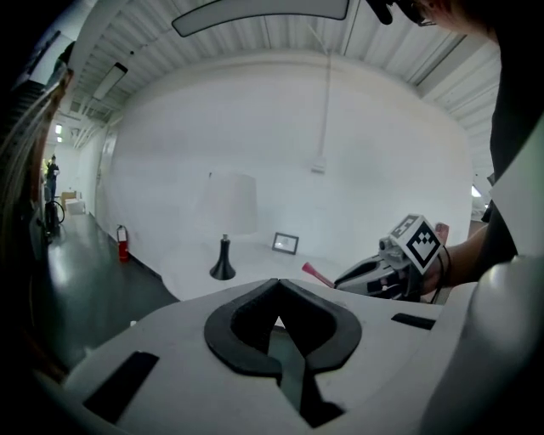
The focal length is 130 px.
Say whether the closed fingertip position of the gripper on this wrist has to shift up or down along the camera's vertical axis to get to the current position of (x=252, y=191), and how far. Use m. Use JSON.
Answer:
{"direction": "up", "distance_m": 0.130}

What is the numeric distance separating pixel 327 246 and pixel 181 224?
113.1cm

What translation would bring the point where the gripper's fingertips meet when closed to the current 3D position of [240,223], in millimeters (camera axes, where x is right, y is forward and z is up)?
(-103, 233, 34)

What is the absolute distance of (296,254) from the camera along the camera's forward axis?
2.567 ft

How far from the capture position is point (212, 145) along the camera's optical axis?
84.3cm

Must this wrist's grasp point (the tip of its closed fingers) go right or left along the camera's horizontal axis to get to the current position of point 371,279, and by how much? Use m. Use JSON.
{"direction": "right", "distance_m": 0.141}

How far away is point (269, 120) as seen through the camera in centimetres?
77.7

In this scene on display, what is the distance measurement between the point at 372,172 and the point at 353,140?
248 millimetres

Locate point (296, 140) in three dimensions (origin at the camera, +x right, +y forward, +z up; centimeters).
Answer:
(13.4, 76.5, 49.9)

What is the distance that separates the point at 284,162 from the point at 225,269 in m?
0.69

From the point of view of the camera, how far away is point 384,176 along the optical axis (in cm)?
69.7

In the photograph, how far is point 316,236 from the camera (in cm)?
78.9

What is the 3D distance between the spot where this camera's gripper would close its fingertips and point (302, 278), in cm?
47.5

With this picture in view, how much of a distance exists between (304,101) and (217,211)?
0.98m

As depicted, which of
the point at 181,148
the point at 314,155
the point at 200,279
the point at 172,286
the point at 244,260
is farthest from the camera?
the point at 181,148

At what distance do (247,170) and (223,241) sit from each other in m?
0.56

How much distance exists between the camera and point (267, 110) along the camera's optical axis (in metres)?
0.77

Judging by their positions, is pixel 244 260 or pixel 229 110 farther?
pixel 229 110

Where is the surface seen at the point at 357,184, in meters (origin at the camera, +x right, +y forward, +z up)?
(0.522, 0.732, 0.204)

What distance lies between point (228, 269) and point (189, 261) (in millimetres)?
181

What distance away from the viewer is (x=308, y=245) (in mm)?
799

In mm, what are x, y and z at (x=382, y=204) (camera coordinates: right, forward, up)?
(715, 713, 82)

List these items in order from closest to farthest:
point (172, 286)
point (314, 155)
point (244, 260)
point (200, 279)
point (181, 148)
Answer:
point (172, 286)
point (200, 279)
point (244, 260)
point (314, 155)
point (181, 148)

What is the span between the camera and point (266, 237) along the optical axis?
83.4 cm

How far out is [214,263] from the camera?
0.49m

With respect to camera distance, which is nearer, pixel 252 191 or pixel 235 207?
pixel 235 207
